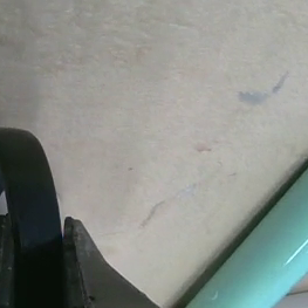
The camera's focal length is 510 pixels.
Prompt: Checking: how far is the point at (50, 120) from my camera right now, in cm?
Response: It's about 17.2 cm away.

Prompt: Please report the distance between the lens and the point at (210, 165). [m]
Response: 0.231 m from the camera.

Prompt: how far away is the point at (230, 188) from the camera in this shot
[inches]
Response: 9.9 in or so.

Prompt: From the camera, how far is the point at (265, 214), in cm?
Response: Somewhere near 28.5 cm.

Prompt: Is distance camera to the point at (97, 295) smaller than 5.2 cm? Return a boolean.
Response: False

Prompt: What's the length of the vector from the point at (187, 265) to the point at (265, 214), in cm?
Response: Roughly 5.0 cm in a straight line.

